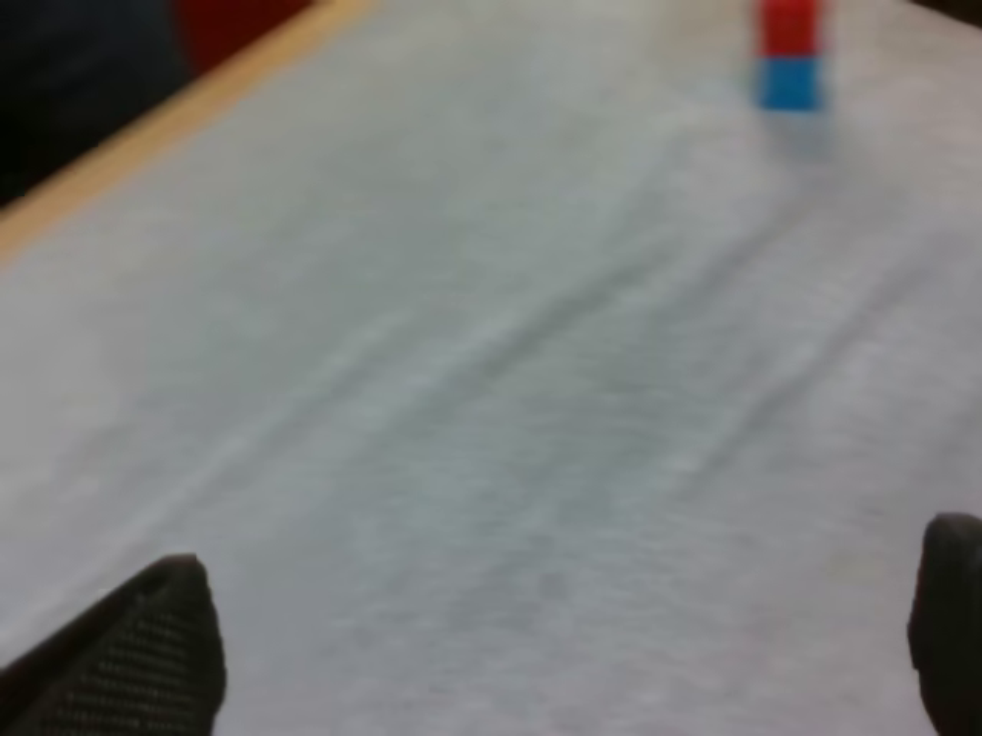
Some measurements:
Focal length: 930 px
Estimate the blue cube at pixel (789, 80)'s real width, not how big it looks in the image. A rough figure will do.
0.04m wide.
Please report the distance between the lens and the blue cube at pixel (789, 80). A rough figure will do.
Estimated at 0.59m.
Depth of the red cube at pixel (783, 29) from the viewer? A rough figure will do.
It's about 0.56m away.
